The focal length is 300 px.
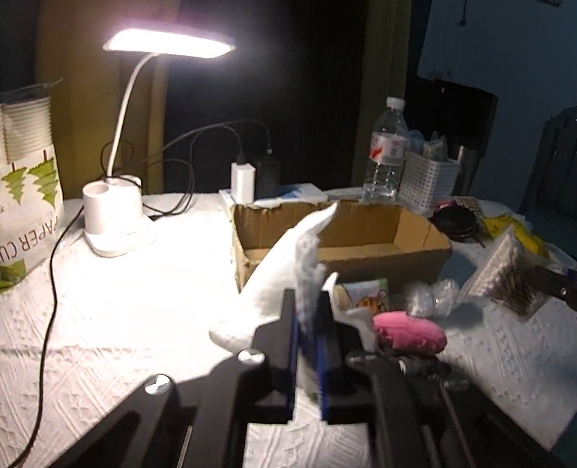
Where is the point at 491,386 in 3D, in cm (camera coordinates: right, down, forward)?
(20.5, 16.0, 22.9)

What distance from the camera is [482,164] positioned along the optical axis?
71.83 inches

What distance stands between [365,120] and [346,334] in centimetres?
111.4

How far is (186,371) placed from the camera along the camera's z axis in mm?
232

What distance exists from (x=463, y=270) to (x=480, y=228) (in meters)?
0.18

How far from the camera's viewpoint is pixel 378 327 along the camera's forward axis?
258mm

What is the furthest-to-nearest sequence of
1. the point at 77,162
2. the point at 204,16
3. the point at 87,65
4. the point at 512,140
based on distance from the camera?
the point at 512,140
the point at 204,16
the point at 77,162
the point at 87,65

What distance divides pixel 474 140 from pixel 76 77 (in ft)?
2.81

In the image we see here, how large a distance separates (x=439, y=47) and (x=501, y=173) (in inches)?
41.40

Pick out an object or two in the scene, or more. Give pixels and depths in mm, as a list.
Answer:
- white tablecloth (119, 301): 285 mm
- lit desk lamp (169, 42): 232 mm

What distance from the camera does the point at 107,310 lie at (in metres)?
0.27

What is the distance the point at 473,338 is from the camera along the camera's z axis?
29.3 centimetres

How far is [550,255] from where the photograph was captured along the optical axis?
436 mm

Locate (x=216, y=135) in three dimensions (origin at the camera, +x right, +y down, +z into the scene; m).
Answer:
(-0.221, -0.298, 0.869)

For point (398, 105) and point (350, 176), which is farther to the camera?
point (350, 176)

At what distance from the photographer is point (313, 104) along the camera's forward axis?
101.7cm

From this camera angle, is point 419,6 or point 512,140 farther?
point 512,140

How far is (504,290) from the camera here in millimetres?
205
